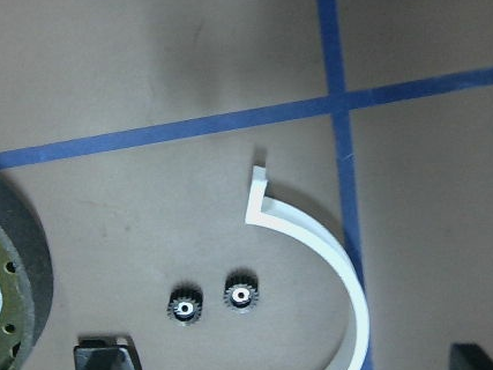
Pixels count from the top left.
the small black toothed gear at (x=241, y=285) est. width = 0.8 inches
